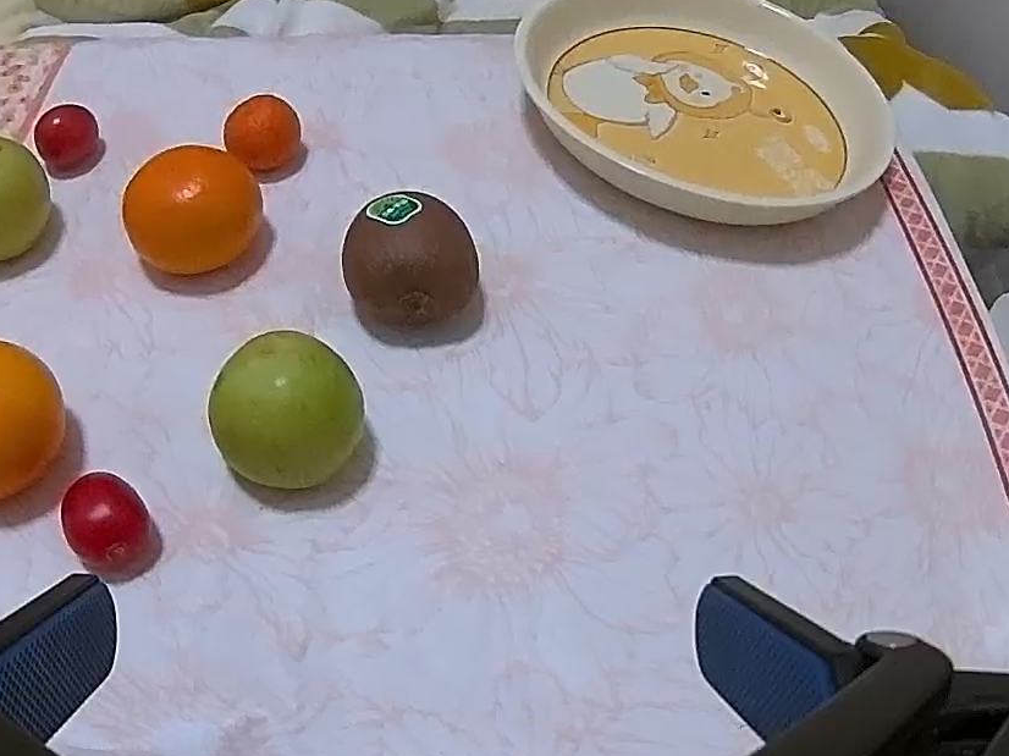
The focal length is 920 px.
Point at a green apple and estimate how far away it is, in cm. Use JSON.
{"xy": [287, 407], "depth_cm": 29.4}
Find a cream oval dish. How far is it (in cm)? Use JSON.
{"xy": [701, 98], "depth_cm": 45.5}
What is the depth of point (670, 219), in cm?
40.5
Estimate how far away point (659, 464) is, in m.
0.33
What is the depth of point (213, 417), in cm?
30.3
